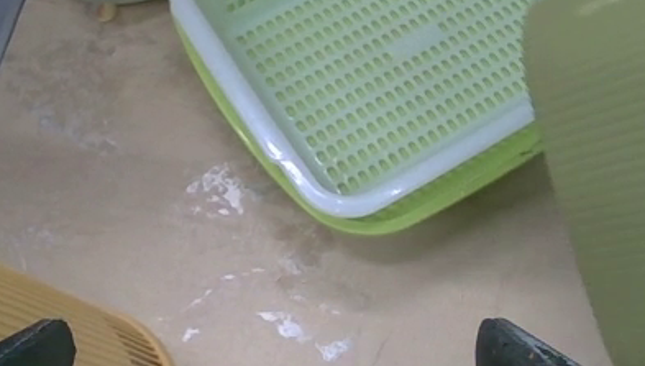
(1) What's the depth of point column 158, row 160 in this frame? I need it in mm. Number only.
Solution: 570
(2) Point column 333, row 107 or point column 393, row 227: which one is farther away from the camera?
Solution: point column 333, row 107
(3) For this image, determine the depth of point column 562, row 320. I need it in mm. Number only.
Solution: 528
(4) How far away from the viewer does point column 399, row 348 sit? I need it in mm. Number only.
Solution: 518
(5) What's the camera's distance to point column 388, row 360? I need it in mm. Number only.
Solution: 515
